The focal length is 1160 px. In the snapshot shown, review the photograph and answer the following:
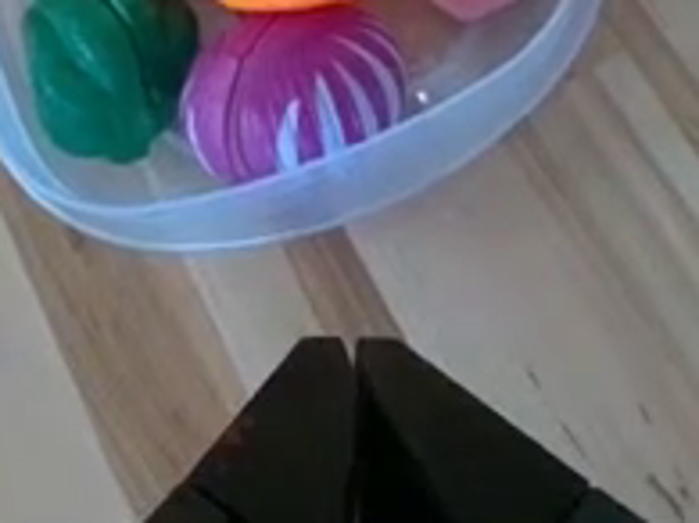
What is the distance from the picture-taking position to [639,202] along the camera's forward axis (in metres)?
0.276

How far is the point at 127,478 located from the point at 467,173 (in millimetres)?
113

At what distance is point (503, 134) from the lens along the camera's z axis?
28.6 centimetres

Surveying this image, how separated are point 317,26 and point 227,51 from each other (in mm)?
24

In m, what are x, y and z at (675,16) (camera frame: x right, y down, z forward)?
(0.078, -0.059, 0.281)

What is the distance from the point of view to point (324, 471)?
0.252 ft

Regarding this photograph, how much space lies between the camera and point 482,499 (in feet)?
0.243

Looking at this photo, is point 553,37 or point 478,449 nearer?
point 478,449

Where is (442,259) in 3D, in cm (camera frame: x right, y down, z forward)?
(2.2, -0.1, 28.3)

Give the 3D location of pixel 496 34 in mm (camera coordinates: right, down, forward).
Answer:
(36, -58, 293)

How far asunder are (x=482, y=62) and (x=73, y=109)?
0.104 metres

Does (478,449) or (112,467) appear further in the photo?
(112,467)

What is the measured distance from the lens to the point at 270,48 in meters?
0.277

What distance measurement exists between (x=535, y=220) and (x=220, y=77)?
0.084 meters

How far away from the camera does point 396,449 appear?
8.5cm

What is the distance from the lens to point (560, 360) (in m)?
0.274

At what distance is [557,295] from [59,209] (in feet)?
0.426

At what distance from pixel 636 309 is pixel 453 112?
6.2 centimetres

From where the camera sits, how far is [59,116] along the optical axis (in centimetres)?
29.6

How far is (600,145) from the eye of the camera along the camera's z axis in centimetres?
28.0
